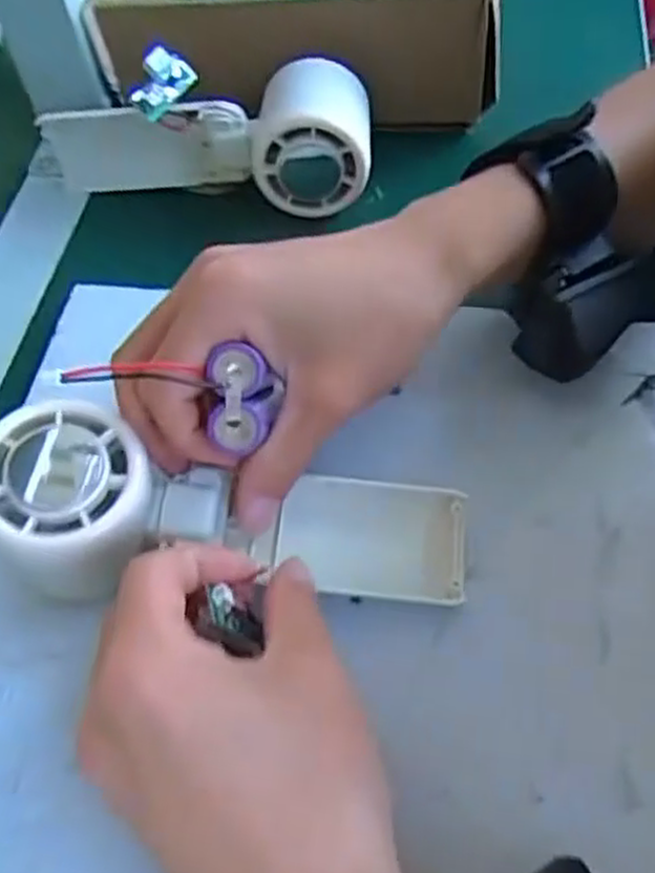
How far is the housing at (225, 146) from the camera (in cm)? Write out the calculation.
Edges: (63, 176), (370, 109)
Physical size ≈ 15.8 cm
Apparent size = √((370 − 63)² + (176 − 109)²) = 314 px
Focal length ≈ 810 px
Depth = focal length × physical size ÷ apparent size = 810 × 15.8 ÷ 314 = 40.8 cm
